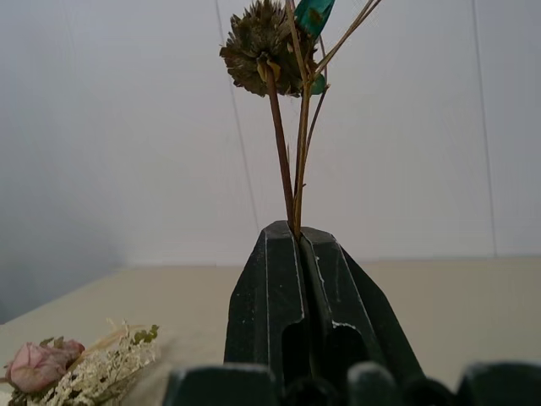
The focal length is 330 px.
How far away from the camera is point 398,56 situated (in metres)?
0.507

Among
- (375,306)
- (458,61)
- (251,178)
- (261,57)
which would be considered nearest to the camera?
(375,306)

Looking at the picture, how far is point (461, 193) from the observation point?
0.515 m

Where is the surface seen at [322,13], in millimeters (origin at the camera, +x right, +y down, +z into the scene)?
(17, -57, 99)

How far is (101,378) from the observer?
0.282 metres

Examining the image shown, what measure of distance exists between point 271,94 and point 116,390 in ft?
1.015

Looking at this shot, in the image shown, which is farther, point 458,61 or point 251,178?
point 251,178

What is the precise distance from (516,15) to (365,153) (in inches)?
10.37

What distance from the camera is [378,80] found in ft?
1.735

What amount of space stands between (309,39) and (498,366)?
93mm

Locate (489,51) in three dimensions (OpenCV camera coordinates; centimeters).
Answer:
(31.1, -21.1, 46.1)

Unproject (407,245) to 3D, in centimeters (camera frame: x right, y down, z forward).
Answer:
(23.9, 7.4, 56.6)

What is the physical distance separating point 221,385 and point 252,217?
654mm

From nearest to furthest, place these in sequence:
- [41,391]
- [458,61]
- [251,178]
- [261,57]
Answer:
[261,57] < [41,391] < [458,61] < [251,178]

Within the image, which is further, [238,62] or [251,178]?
[251,178]

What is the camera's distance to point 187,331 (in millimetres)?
457

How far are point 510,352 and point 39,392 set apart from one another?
16.36 inches

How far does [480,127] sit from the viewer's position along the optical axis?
0.486 metres

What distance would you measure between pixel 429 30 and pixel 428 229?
30.3 cm

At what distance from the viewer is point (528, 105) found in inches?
17.99

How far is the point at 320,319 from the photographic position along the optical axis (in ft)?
0.203

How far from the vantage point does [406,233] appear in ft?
1.845
